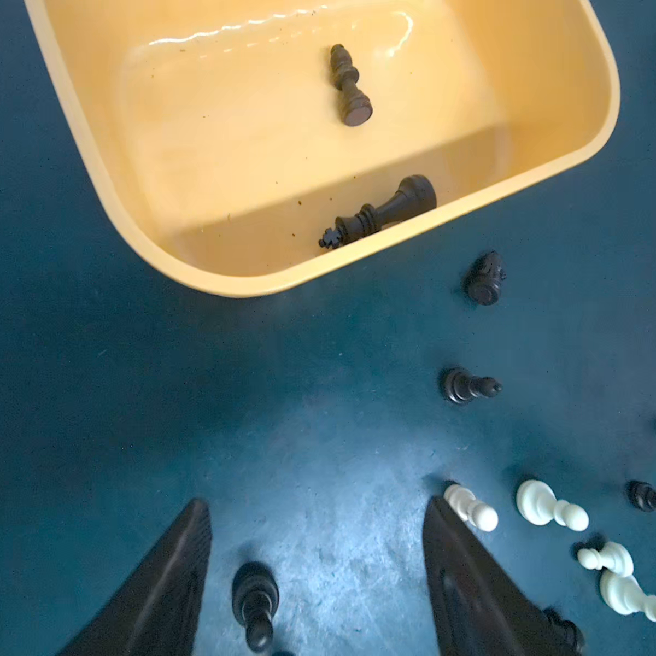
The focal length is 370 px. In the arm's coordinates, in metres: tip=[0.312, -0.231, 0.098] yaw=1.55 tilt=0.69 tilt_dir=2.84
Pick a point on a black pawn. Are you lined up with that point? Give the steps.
Black pawn: at (255, 593)
Where the gripper would land if lowered straight down: (275, 467)
Error right in the picture: about -0.008 m
Error up in the picture: about -0.047 m
Picture right, in the arm's axes = (cos(yaw), sin(yaw)) = (cos(1.55), sin(1.55)) = (0.021, 1.000)
Picture up, in the arm's axes = (-sin(yaw), cos(yaw)) = (-1.000, 0.021)
Move = error right * picture right + error up * picture up = -0.008 * (0.021, 1.000) + (-0.047) * (-1.000, 0.021) = (0.047, -0.009) m
New position = tip + move = (0.312, -0.231) + (0.047, -0.009) = (0.359, -0.240) m
Distance to move = sqrt(0.047^2 + (-0.009)^2) = 0.048 m
Lined up (within 0.02 m)? 0.048 >= 0.02, so no
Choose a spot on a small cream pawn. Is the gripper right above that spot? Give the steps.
Small cream pawn: at (612, 558)
Where the gripper would land if lowered straight down: (275, 467)
Error right in the picture: about 0.184 m
Error up in the picture: about -0.051 m
Picture right, in the arm's axes = (cos(yaw), sin(yaw)) = (cos(1.55), sin(1.55)) = (0.021, 1.000)
Picture up, in the arm's axes = (-sin(yaw), cos(yaw)) = (-1.000, 0.021)
Move = error right * picture right + error up * picture up = 0.184 * (0.021, 1.000) + (-0.051) * (-1.000, 0.021) = (0.055, 0.183) m
New position = tip + move = (0.312, -0.231) + (0.055, 0.183) = (0.367, -0.048) m
Distance to move = sqrt(0.055^2 + 0.183^2) = 0.191 m
Lined up (within 0.02 m)? 0.191 >= 0.02, so no
